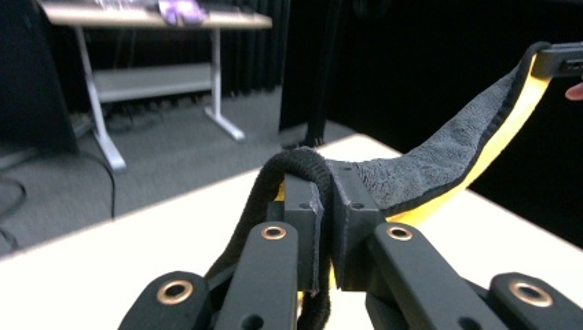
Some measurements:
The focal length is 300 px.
I want to know how far the cloth at (442,165) is from the camera. (in m) Number only. 0.18
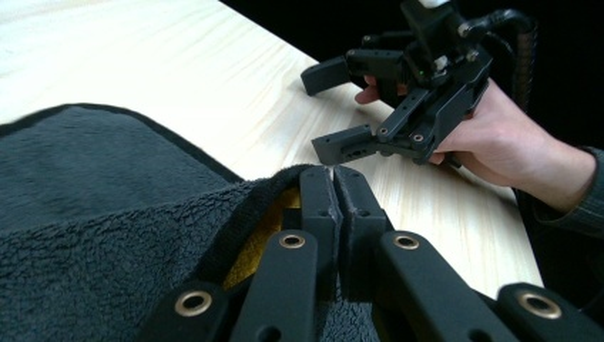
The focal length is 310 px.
I want to know how far point (398,81) is from the camera. (in m) Number only. 0.24
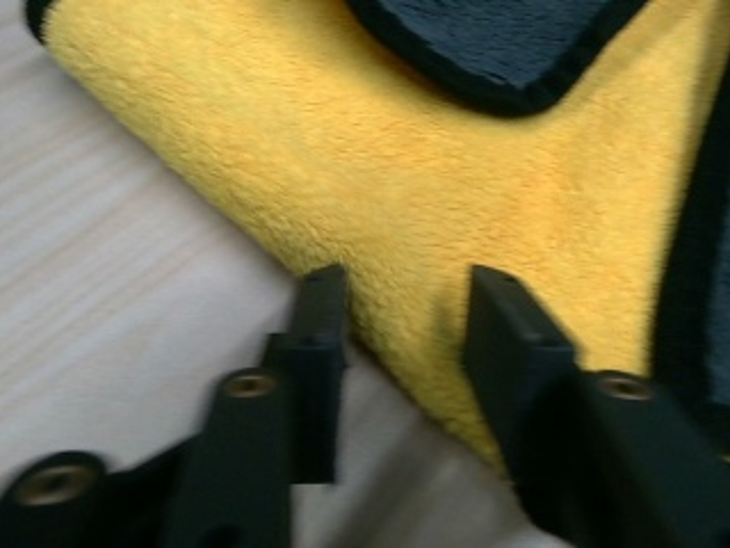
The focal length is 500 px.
I want to know how far the cloth at (427,172) is from the camera. (in m) Number only. 0.12
